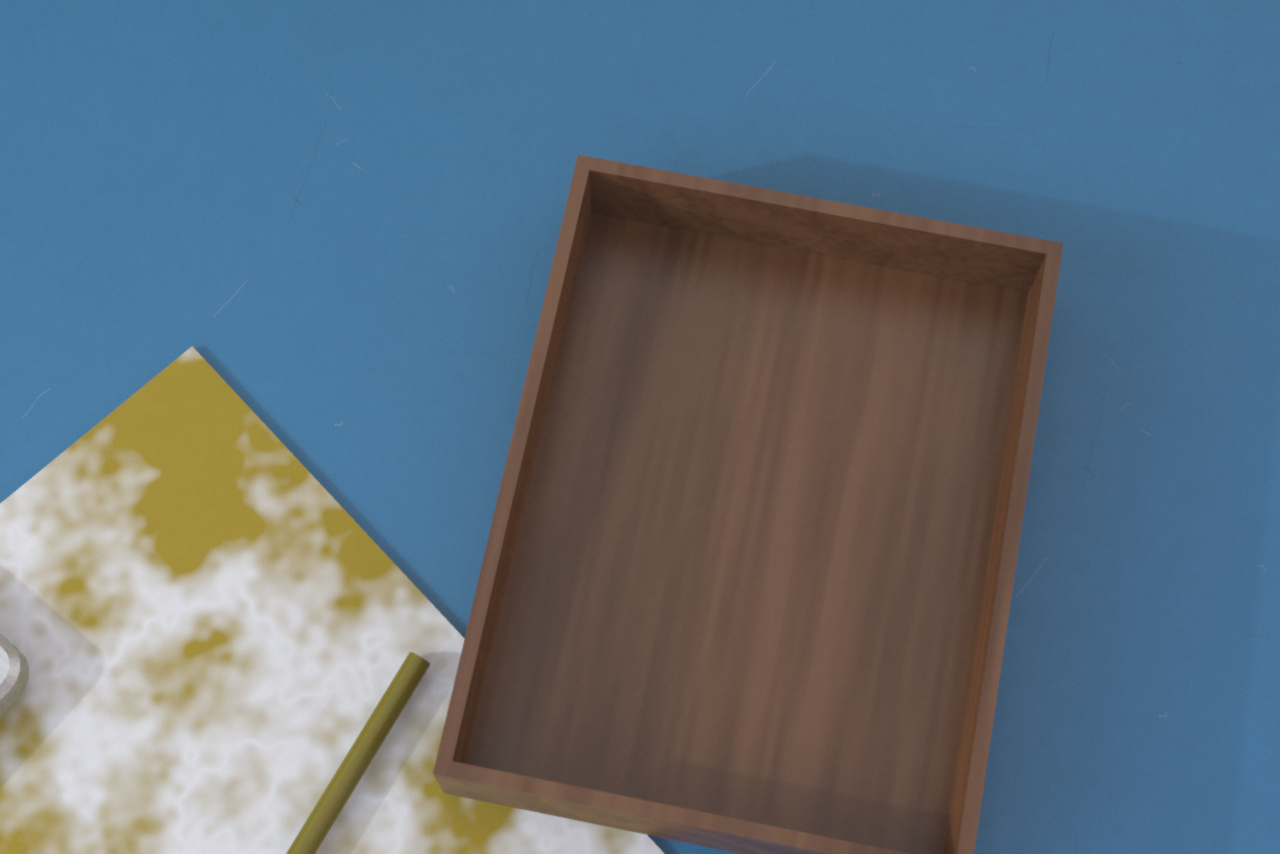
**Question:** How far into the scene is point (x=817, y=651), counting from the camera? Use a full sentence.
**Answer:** Seen from the camera, point (x=817, y=651) lies at a depth of 50.9cm.

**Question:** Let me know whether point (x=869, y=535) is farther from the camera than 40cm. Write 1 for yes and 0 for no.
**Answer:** 1

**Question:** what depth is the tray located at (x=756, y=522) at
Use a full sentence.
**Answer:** The photo places the tray located at (x=756, y=522) at a depth of 52.0cm.

